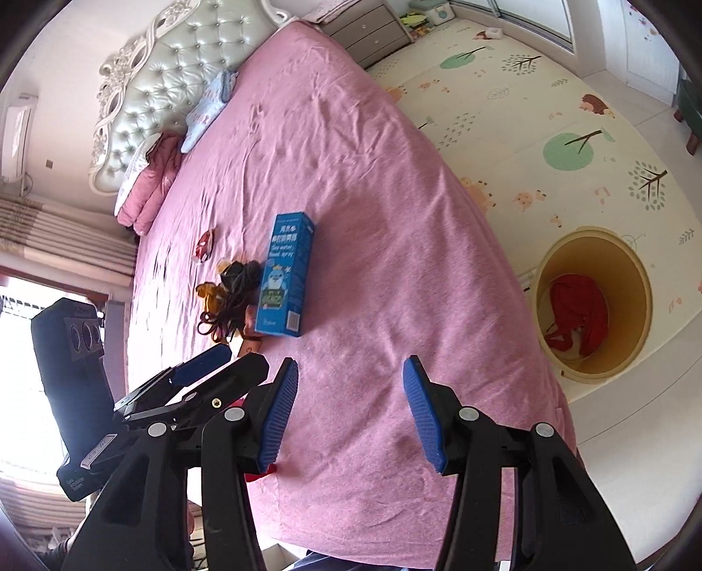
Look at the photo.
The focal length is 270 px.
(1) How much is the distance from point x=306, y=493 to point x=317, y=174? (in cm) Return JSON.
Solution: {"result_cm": 50.5}
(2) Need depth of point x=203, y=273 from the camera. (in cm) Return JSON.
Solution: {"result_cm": 64.1}
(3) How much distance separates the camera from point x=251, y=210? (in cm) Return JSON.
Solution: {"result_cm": 53.6}
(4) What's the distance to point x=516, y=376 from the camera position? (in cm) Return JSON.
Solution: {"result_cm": 21.1}
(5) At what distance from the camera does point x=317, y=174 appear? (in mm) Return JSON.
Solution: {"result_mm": 430}
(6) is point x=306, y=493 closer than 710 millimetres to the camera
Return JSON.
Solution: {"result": true}
